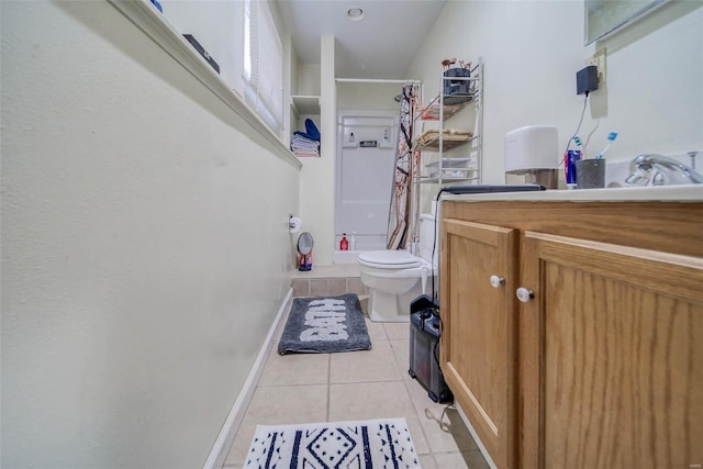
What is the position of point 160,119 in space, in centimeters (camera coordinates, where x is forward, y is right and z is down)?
(57, -39, -23)

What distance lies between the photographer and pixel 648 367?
0.38 metres

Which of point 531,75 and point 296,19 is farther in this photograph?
point 296,19

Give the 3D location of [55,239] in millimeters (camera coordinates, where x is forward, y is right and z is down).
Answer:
(360, -376, 7)

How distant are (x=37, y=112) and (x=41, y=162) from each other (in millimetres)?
59

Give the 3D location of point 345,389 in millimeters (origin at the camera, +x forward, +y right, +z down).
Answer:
(1231, -26, 672)

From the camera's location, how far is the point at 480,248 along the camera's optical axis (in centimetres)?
78

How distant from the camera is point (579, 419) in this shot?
486mm

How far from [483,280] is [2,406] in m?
0.86

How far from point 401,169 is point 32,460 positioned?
9.17 feet

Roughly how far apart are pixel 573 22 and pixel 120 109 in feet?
4.75

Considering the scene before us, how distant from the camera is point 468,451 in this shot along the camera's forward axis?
0.93 meters

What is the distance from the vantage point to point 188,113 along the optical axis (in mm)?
685

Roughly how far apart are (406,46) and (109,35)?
2983 millimetres

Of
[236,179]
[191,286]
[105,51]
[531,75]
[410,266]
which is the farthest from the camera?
[410,266]

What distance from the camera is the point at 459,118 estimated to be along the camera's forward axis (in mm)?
2025

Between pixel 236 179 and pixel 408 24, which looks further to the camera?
pixel 408 24

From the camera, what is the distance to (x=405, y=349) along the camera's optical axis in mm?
1573

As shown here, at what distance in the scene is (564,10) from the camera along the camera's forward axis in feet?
3.57

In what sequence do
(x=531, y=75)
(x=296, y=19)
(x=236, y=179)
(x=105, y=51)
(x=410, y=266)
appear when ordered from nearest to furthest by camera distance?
(x=105, y=51) → (x=236, y=179) → (x=531, y=75) → (x=410, y=266) → (x=296, y=19)

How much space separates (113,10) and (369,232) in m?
3.25

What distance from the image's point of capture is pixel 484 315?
749mm

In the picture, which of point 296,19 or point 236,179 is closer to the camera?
point 236,179
